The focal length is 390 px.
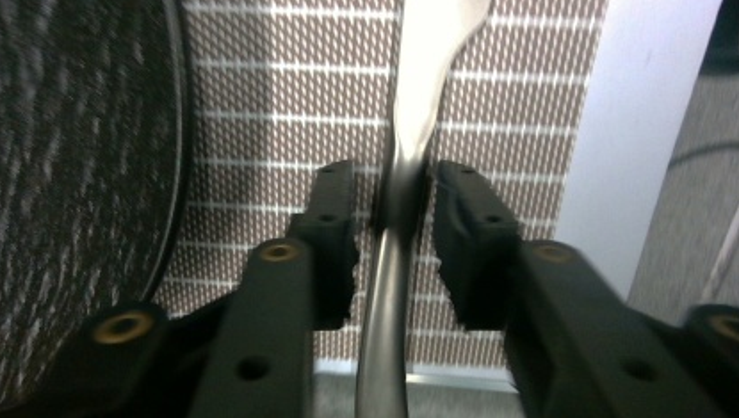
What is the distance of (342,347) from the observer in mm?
124

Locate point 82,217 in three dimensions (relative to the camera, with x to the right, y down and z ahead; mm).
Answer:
(-75, 2, 100)

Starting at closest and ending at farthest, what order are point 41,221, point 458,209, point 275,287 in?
point 275,287 < point 458,209 < point 41,221

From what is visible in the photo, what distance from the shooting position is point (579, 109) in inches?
3.93

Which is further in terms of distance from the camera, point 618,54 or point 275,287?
point 618,54

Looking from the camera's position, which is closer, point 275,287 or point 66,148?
point 275,287

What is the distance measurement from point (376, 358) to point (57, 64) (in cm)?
10.7

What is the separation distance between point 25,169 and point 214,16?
64mm

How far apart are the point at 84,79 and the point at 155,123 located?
0.022m

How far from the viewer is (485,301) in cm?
7.7

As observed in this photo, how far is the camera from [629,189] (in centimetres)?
10.6

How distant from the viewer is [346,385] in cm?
12.8

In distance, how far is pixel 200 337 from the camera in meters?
0.066

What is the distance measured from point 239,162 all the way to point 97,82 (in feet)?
0.120

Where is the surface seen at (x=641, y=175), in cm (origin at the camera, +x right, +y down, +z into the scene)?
(7.5, -0.9, 10.5)

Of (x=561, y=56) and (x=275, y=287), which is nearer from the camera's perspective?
(x=275, y=287)

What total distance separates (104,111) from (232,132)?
29mm

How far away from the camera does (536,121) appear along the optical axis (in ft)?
0.332

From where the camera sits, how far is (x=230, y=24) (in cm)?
9.4

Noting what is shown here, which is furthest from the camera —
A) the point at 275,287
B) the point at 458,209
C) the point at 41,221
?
the point at 41,221

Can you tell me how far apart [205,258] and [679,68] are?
5.45 inches

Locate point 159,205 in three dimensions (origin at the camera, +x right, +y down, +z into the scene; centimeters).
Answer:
(-5.0, -0.1, 9.2)

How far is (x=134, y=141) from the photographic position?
0.090 meters
